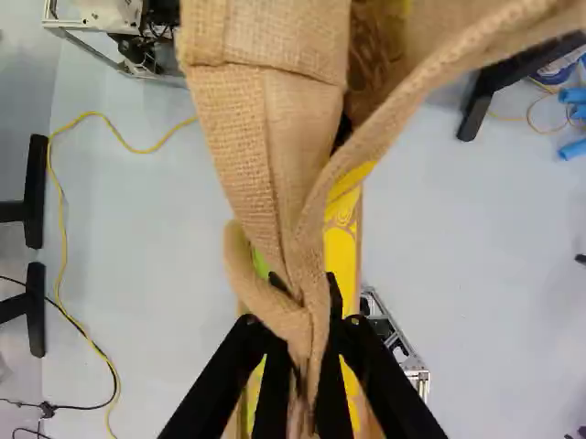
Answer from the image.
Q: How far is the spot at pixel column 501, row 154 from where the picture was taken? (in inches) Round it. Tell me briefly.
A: Close to 37 inches.
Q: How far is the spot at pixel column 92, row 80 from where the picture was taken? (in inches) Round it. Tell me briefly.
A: Close to 41 inches.
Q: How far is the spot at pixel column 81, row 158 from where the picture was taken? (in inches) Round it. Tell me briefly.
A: Close to 43 inches.
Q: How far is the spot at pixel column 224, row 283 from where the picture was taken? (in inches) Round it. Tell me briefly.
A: Close to 45 inches.
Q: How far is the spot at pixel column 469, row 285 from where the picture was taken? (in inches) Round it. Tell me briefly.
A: Close to 40 inches.
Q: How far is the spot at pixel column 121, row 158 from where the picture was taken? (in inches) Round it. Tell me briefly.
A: Close to 43 inches.
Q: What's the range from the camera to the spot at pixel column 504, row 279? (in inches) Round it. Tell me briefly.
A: It's 40 inches away.
